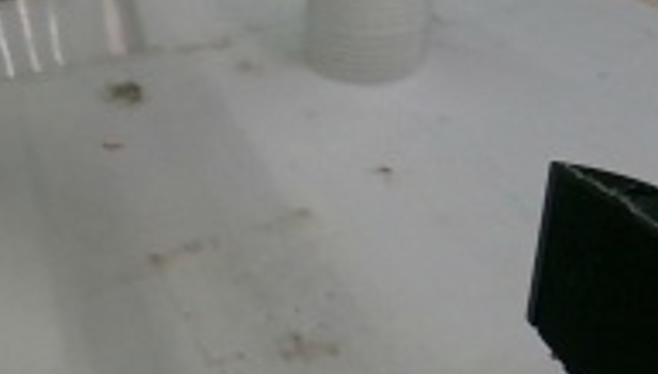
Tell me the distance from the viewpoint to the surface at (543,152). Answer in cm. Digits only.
38.0
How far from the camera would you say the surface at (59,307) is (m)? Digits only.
0.280
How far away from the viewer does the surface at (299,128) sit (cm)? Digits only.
39.1
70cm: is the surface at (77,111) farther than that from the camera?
no
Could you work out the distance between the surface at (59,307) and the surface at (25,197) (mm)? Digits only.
80
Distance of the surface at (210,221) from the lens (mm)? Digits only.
327
